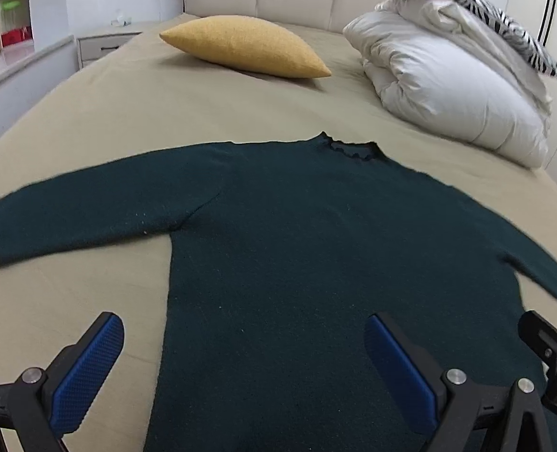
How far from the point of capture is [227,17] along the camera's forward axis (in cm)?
58.6

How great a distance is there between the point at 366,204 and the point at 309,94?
0.367m

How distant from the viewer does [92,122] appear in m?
0.396

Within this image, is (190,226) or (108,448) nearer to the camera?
(108,448)

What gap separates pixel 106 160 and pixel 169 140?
0.315ft

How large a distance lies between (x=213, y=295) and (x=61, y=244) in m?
0.167

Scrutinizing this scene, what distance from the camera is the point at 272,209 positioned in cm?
31.8

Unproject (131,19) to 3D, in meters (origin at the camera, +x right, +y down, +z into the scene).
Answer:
(-0.992, -1.496, 1.525)

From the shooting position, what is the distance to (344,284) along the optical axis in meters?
0.262

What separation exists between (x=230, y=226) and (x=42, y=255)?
0.199 metres

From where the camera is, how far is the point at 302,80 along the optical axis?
68.0cm

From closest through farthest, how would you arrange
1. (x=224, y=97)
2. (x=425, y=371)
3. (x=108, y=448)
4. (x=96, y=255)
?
(x=425, y=371) → (x=108, y=448) → (x=96, y=255) → (x=224, y=97)

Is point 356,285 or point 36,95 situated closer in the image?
point 356,285

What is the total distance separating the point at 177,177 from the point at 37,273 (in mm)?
191

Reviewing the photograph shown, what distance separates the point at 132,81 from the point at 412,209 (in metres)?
0.602

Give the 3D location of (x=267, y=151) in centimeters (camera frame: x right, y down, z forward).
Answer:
(-1.3, -10.4, 40.2)

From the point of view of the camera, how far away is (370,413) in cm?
17.9

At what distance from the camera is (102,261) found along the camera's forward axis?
0.238m

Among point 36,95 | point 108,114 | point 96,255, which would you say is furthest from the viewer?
point 36,95

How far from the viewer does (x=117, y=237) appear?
0.256m

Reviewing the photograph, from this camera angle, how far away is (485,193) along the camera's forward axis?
47.8 cm

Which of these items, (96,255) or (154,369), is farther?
(96,255)

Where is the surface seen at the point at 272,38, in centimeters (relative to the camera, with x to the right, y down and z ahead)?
(-0.1, -42.7, 57.5)
